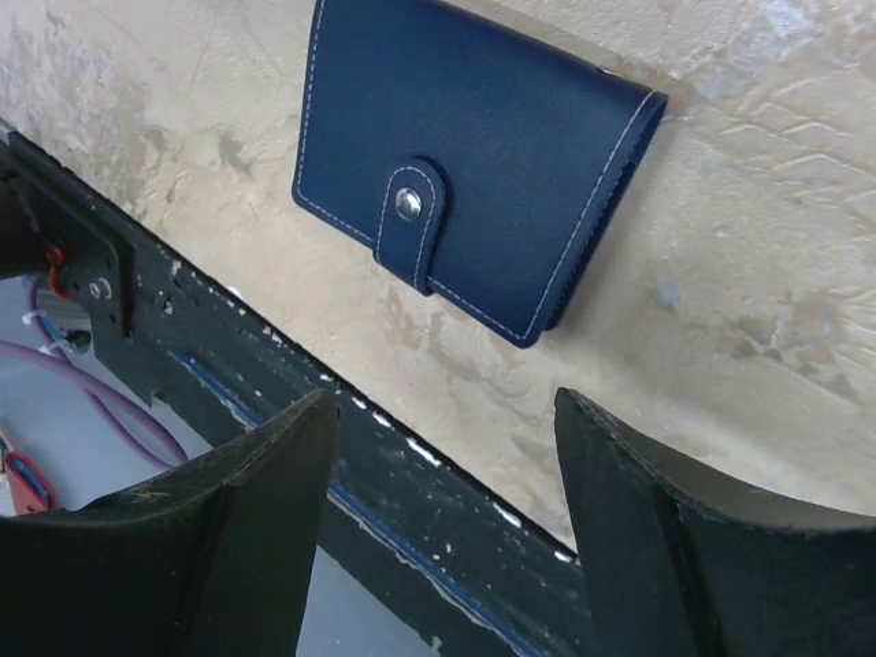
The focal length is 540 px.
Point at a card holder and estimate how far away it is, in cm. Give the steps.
Position in the image: (467, 149)
Endpoints: (398, 275), (503, 27)
Apparent size = √((503 − 398)² + (275 − 27)²) = 269 px
Physical size ≈ 7.7 cm
Depth = focal length × physical size ÷ apparent size = 540 × 7.7 ÷ 269 = 15.5 cm
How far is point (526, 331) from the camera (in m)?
0.16
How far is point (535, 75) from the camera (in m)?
0.13
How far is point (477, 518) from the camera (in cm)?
22.4
